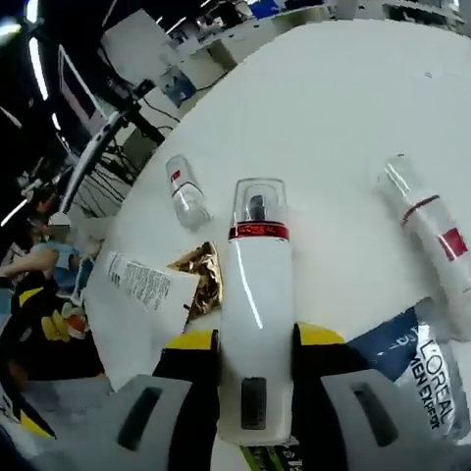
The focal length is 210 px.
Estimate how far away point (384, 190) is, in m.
0.131
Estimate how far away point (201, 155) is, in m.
0.276
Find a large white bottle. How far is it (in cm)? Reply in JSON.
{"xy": [257, 308], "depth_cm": 9.9}
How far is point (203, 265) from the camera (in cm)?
18.3
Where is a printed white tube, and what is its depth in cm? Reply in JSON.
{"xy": [419, 206], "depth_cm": 8.9}
